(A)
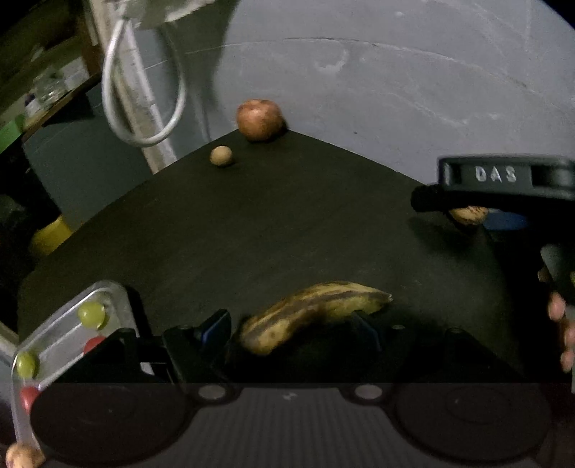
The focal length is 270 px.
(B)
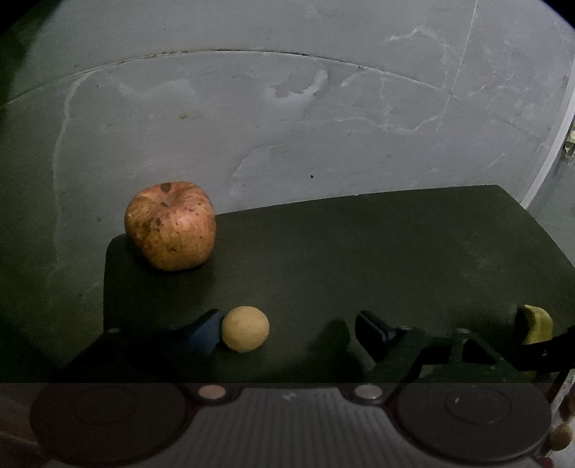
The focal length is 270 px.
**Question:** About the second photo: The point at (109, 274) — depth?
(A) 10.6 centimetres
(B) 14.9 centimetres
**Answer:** B

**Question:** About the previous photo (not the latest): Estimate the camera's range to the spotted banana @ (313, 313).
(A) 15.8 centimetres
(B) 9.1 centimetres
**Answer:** A

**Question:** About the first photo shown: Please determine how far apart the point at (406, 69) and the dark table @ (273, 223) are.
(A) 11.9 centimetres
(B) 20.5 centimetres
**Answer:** B

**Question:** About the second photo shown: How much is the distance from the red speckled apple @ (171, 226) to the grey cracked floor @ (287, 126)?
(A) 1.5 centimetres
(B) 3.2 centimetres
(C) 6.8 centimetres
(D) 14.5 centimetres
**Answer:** D

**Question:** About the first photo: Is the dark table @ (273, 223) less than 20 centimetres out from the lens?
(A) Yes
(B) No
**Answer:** B

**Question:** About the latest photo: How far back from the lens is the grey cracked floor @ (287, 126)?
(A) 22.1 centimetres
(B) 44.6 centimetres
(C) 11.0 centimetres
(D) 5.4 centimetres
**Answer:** A

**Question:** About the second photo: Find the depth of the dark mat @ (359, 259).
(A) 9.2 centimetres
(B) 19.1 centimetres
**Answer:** B

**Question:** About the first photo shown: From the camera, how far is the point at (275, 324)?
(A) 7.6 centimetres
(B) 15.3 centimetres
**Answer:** B

